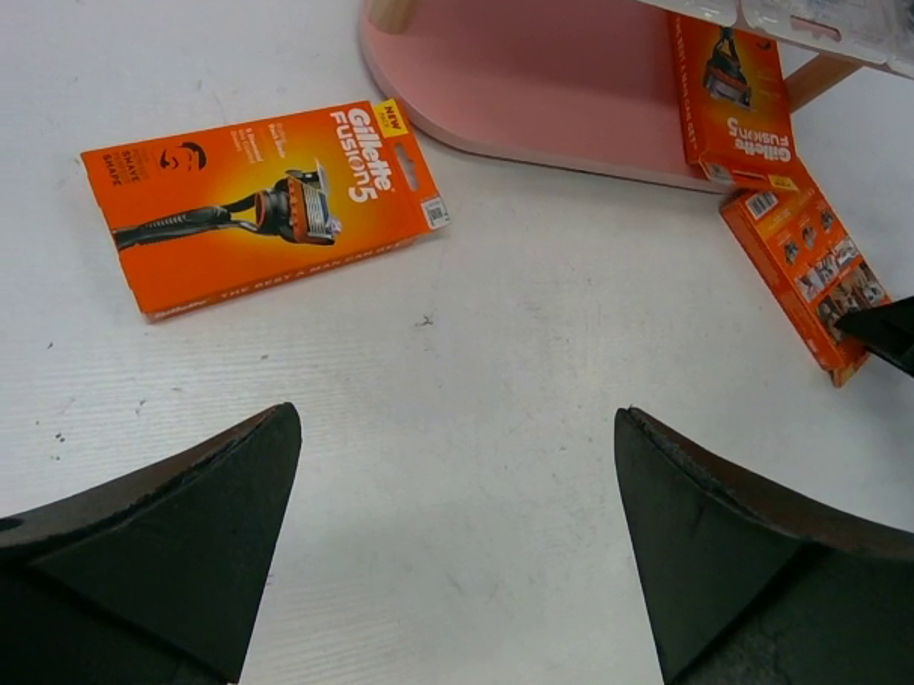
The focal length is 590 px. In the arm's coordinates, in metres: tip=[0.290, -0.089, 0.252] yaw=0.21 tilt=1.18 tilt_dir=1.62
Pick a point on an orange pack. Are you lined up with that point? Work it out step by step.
Orange pack: at (219, 214)
Where the gripper would land if lowered vertically: (333, 467)
Offset right in the image ≈ -0.082 m
Offset up in the image ≈ 0.143 m
Image right, in the arm's axes = (cos(yaw), sin(yaw)) = (cos(0.21), sin(0.21)) = (0.978, 0.208)
Image up, in the arm's axes = (-sin(yaw), cos(yaw)) = (-0.208, 0.978)
Move = offset right × image right + offset up × image up = -0.082 × (0.978, 0.208) + 0.143 × (-0.208, 0.978) = (-0.110, 0.123) m
New position = tip + move = (0.290, -0.089) + (-0.110, 0.123) = (0.180, 0.034) m
Distance to move = √((-0.110)² + 0.123²) = 0.165 m
Lined up (within 0.02 m)? 0.165 ≥ 0.02, so no
